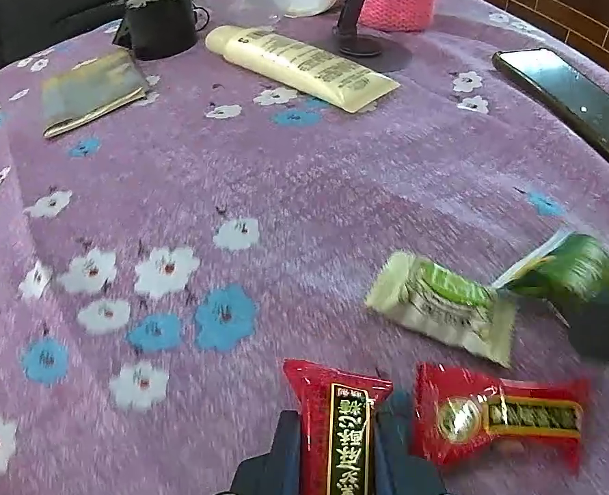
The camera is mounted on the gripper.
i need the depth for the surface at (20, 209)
around 20.0 centimetres
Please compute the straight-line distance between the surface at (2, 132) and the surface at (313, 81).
around 24.9 centimetres
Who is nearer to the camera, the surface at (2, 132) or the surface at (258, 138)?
the surface at (258, 138)
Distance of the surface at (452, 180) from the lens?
around 20.0 centimetres
